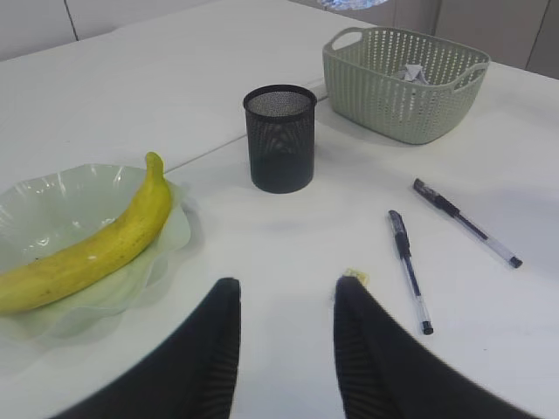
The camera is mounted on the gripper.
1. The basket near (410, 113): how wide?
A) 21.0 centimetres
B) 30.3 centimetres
A) 21.0 centimetres
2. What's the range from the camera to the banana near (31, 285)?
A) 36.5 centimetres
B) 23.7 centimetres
A) 36.5 centimetres
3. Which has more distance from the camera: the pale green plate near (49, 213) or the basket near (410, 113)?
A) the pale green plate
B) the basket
B) the basket
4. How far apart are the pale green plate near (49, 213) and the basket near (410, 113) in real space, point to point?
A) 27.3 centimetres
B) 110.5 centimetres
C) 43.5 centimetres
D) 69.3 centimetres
C) 43.5 centimetres
